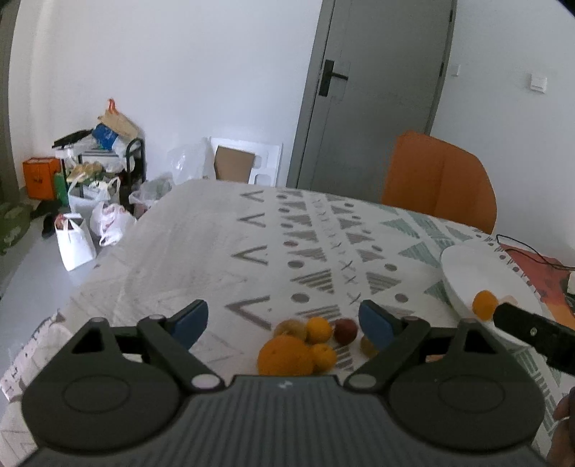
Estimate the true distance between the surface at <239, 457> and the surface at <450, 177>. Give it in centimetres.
About 93.7 centimetres, straight-line.
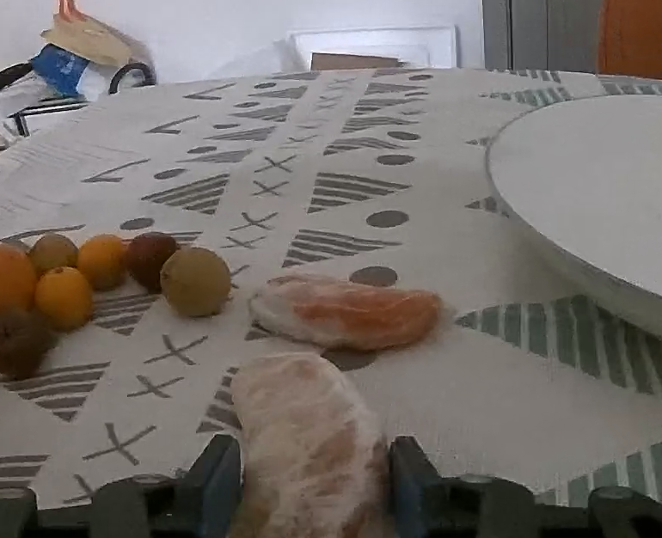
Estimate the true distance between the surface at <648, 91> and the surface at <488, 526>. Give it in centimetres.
About 44.1 centimetres, straight-line.
